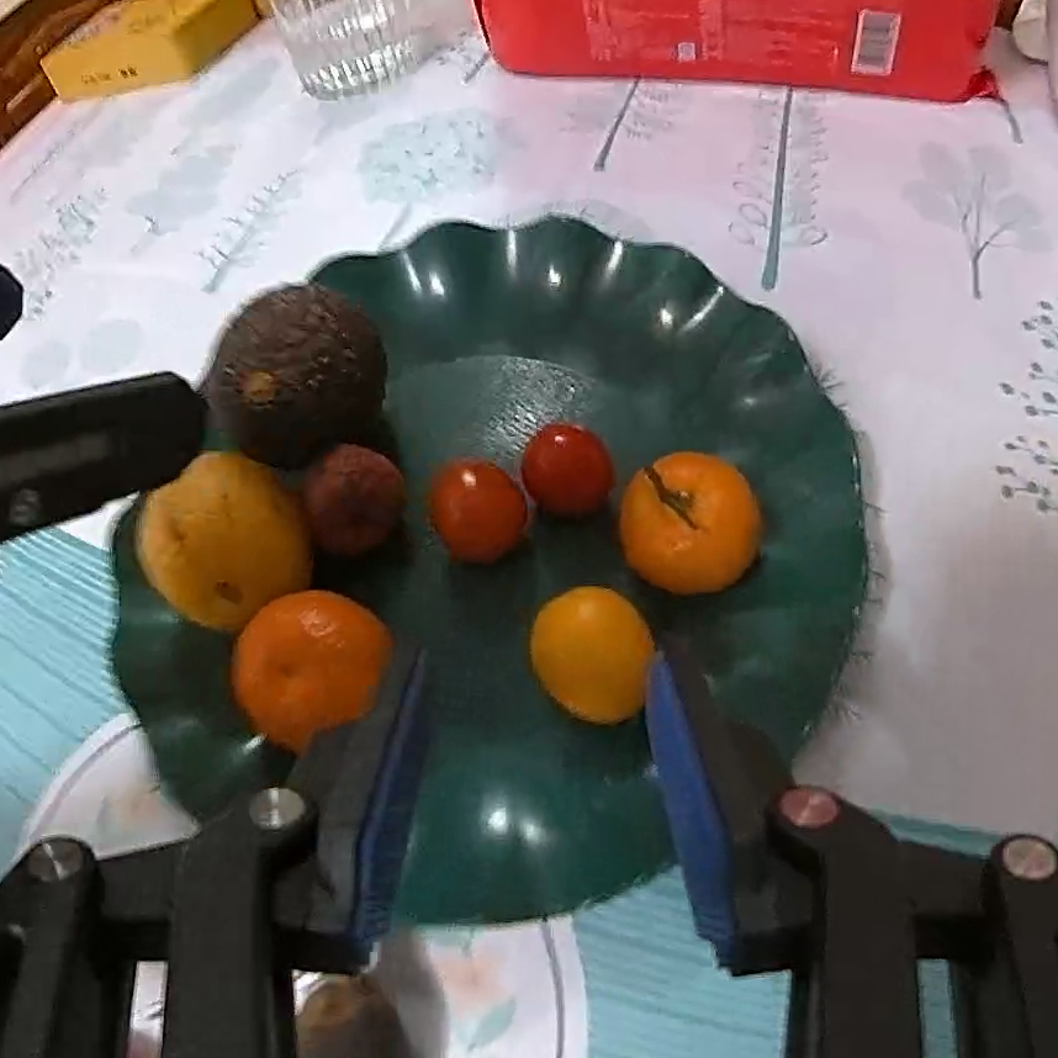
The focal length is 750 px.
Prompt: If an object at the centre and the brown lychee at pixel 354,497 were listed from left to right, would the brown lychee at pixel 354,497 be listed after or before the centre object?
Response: Before

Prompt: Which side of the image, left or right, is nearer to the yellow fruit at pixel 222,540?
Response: Left

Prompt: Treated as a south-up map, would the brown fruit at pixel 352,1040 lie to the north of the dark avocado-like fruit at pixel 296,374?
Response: Yes

